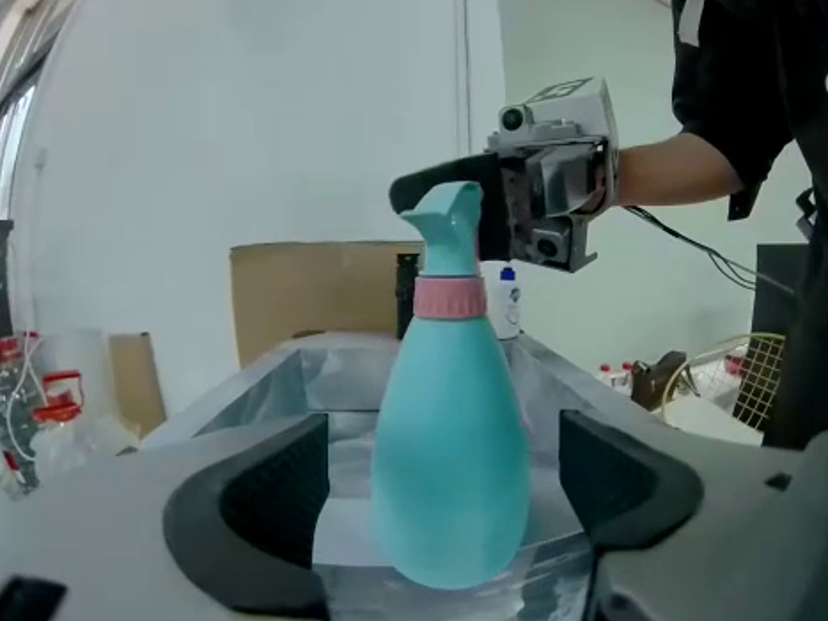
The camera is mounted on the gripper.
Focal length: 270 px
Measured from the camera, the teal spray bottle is 0.107 m away.
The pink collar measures 0.019 m across.
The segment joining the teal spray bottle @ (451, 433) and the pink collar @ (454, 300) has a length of 0.059 m.
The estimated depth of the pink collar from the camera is 0.117 m.
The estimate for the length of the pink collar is 0.032 m.
